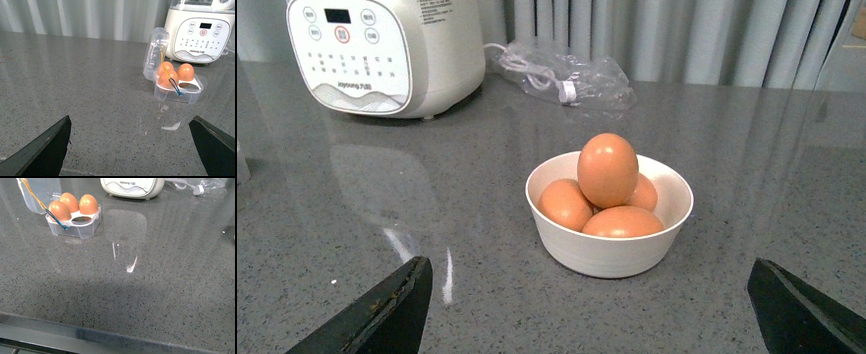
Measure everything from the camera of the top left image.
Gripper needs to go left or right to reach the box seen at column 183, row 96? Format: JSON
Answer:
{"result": "right"}
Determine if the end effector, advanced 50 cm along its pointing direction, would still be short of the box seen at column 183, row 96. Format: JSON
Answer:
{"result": false}
